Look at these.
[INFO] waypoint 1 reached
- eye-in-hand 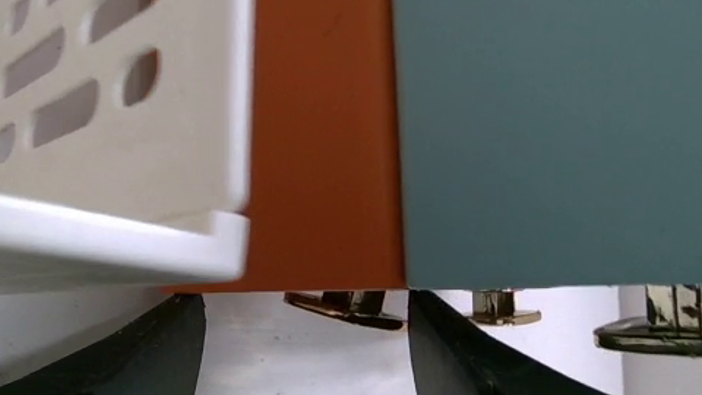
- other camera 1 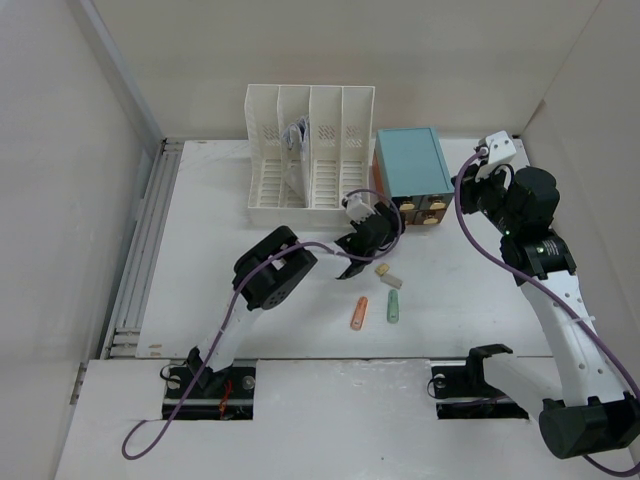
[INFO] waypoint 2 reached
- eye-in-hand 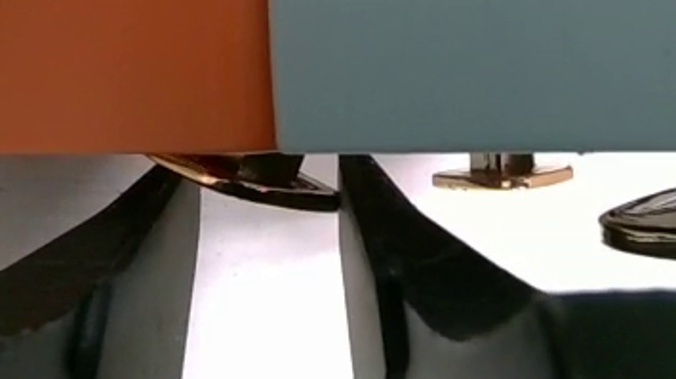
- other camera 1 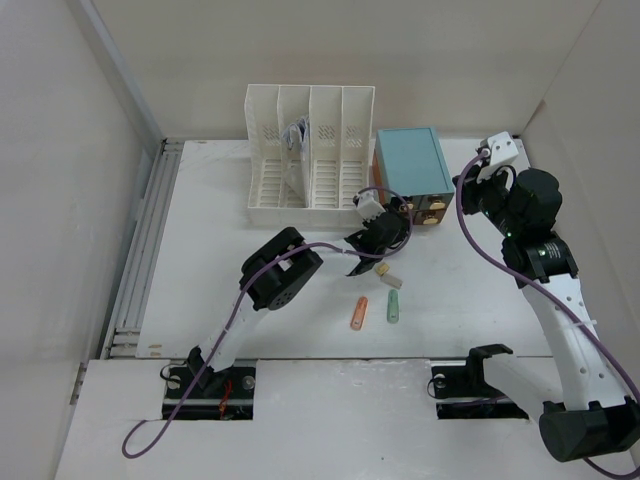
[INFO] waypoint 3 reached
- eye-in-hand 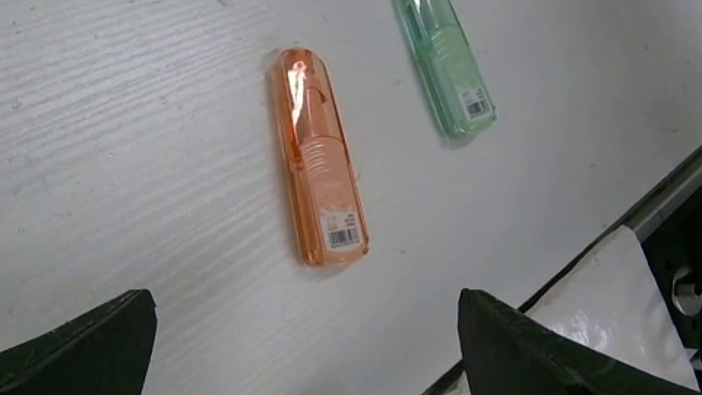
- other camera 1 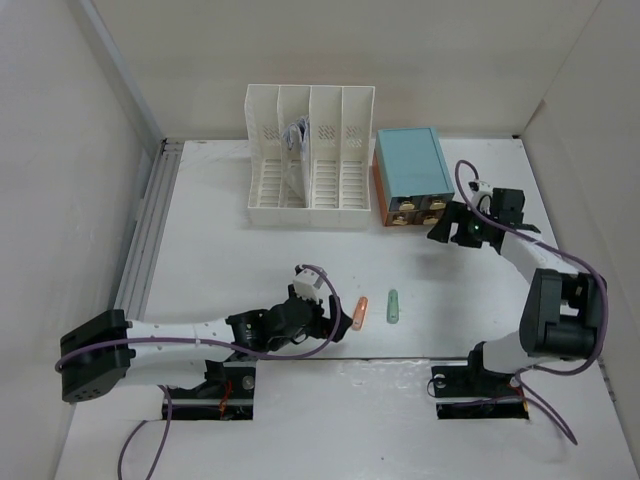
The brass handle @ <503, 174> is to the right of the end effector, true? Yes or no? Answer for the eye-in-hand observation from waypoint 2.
yes
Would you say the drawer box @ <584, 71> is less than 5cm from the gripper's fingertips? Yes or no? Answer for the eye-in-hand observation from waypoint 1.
no
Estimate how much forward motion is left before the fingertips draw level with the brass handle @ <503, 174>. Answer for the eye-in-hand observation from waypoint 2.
The brass handle @ <503, 174>: 1.3cm.
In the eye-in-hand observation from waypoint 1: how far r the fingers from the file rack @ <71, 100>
roughly 7.9cm
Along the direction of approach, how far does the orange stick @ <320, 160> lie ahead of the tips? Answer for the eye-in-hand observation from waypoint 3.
The orange stick @ <320, 160> is 7.8cm ahead.
